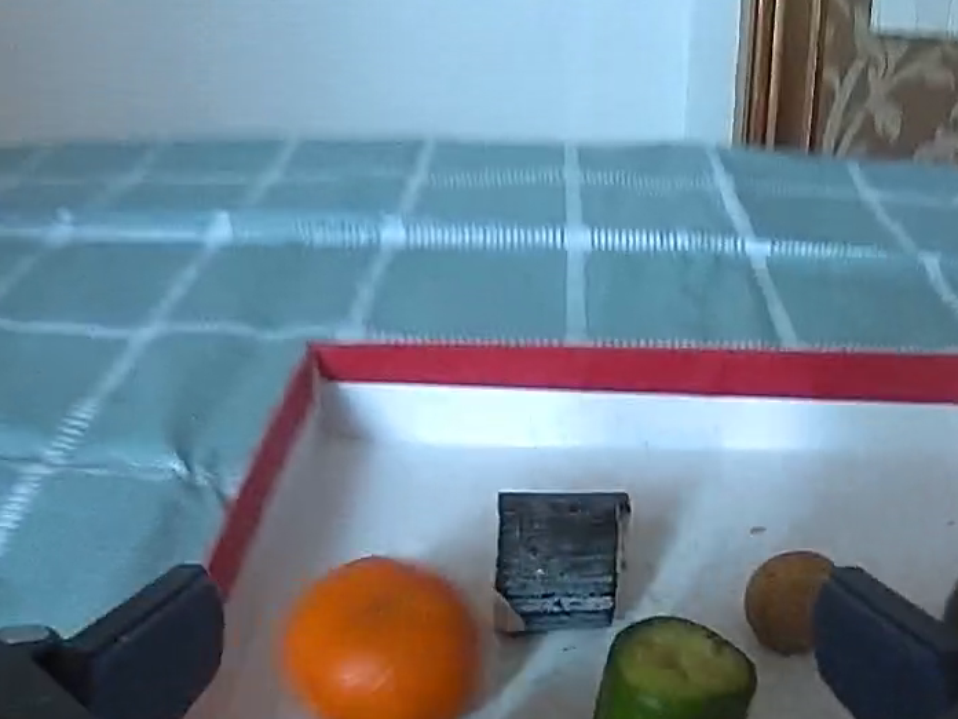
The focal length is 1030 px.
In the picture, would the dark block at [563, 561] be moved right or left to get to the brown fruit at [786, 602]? Right.
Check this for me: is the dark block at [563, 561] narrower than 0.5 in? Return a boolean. False
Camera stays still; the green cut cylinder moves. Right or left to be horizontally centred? Left.
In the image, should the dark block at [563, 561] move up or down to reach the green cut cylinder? Down.
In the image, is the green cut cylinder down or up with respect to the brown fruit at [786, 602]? Down.
